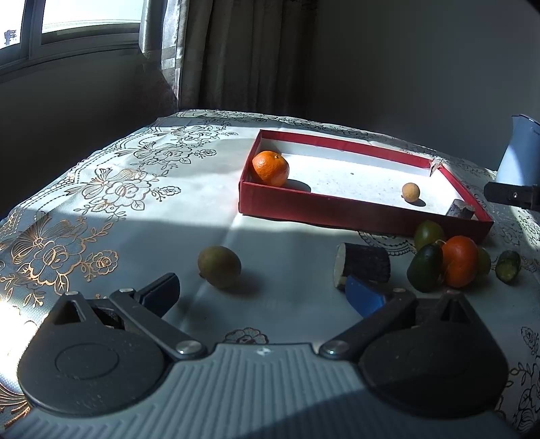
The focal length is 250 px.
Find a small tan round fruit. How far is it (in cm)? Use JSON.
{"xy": [220, 265], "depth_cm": 15.5}
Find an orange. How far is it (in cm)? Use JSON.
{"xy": [270, 166], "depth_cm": 25.7}
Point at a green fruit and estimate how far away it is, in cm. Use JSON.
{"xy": [424, 272], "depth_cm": 16.6}
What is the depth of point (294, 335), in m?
0.137
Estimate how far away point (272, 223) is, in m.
0.234
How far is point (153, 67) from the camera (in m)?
0.600
